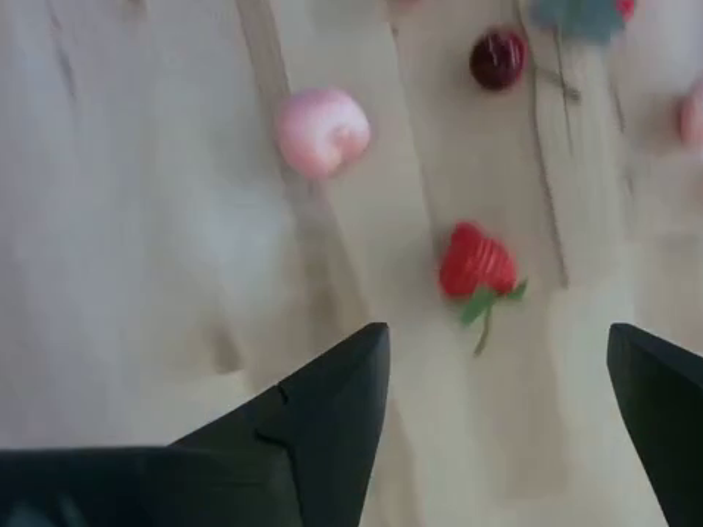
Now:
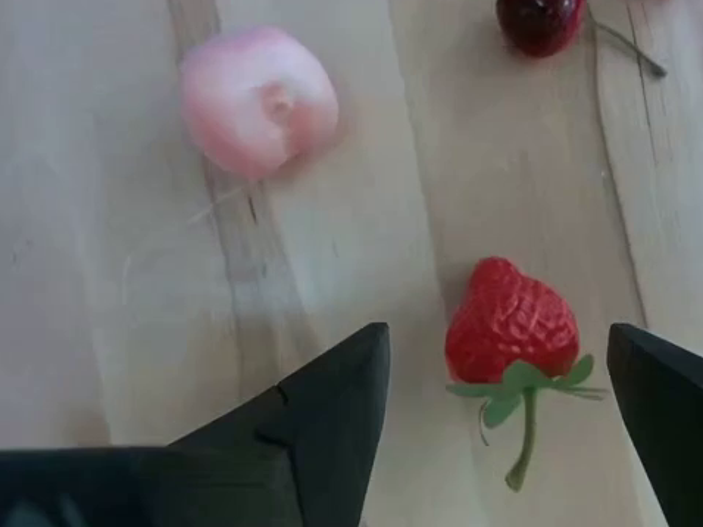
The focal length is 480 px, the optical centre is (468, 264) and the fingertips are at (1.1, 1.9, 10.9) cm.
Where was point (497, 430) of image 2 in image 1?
[469, 327]
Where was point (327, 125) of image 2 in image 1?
[363, 144]
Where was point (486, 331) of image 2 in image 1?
[462, 271]
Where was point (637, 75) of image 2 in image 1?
[562, 101]
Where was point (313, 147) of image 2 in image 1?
[355, 157]
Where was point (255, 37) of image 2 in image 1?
[327, 99]
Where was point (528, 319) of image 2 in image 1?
[487, 264]
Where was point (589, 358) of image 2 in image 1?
[524, 282]
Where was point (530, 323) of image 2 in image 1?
[488, 266]
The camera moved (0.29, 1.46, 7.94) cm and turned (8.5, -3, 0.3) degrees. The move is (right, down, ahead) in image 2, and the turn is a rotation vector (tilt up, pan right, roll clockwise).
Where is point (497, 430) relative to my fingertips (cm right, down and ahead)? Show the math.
Match in image 1: (469, 327)
Lens distortion: small
Corrected for the turn = (469, 327) rotated by (-8.5, 3, -0.3) degrees = (495, 402)
Parallax in y = 402 − 430 = -28 px
Pixels from centre = 402 − 264 = 138 px
Depth = (focal length × move down − pixels from centre × move ahead) / parallax = (480 × 1.46 − 138 × 7.94) / (-28) = (700.8 − 1095.72) / (-28) = -394.92 / (-28) = 14.1 cm
Right of the camera = (x − centre x) × depth / focal length = (497 − 468) × 14.1 / 480 = 0.9 cm
Down from the camera = (y − centre y) × depth / focal length = (430 − 264) × 14.1 / 480 = 4.9 cm
Offset = (right, down, depth) − fingertips = (0.9, 4.9, 14.1) − (1.1, 1.9, 10.9) = (-0.2, 3.0, 3.2) cm
Between the fingers? no
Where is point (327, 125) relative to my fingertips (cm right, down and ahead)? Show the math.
Match in image 1: (363, 144)
Lens distortion: small
Corrected for the turn = (363, 144) rotated by (-8.5, 3, -0.3) degrees = (391, 219)
Parallax in y = 219 − 125 = 94 px
Pixels from centre = 219 − 264 = -45 px
Depth = (focal length × move down − pixels from centre × move ahead) / parallax = (480 × 1.46 − (-45) × 7.94) / 94 = (700.8 − (-357.3)) / 94 = 1058.1 / 94 = 11.3 cm
Right of the camera = (x − centre x) × depth / focal length = (327 − 468) × 11.3 / 480 = -3.3 cm
Down from the camera = (y − centre y) × depth / focal length = (125 − 264) × 11.3 / 480 = -3.3 cm
Offset = (right, down, depth) − fingertips = (-3.3, -3.3, 11.3) − (1.1, 1.9, 10.9) = (-4.4, -5.2, 0.4) cm
Between the fingers? no
